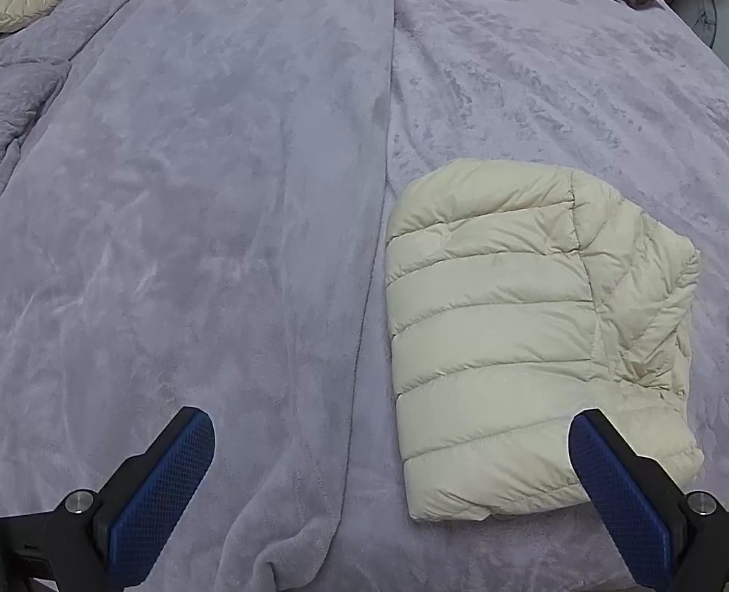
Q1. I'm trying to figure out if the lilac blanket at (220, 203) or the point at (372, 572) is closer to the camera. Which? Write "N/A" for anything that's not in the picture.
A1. point at (372, 572)

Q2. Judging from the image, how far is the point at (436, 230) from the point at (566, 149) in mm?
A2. 260

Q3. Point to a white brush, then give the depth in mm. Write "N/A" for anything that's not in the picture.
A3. N/A

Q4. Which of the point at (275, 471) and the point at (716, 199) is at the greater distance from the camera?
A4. point at (716, 199)

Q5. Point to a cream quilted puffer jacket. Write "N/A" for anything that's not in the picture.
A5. (532, 328)

